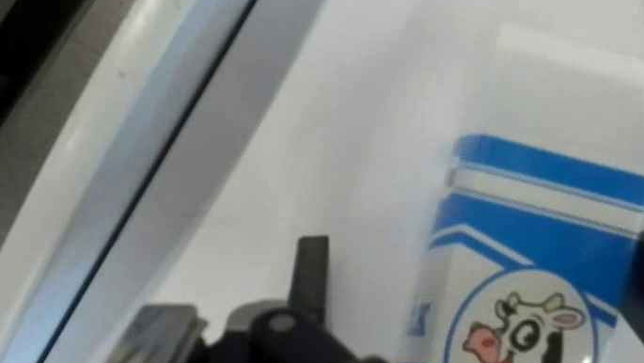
Q: So which is further, the box at (540,210) or point (231,24)?
A: Point (231,24).
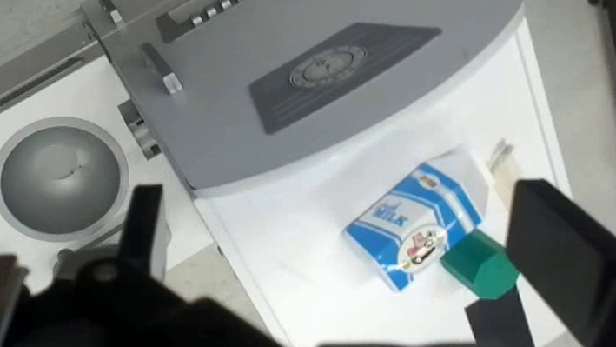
Q: So which is further, point (27,264) or the green block at (482,266)?
A: Point (27,264).
